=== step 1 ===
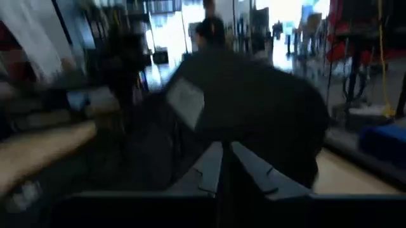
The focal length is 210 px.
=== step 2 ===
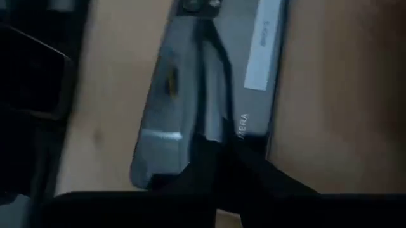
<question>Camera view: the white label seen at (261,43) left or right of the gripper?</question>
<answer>right</answer>
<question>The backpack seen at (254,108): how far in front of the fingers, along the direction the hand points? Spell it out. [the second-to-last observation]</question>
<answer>eleven centimetres</answer>
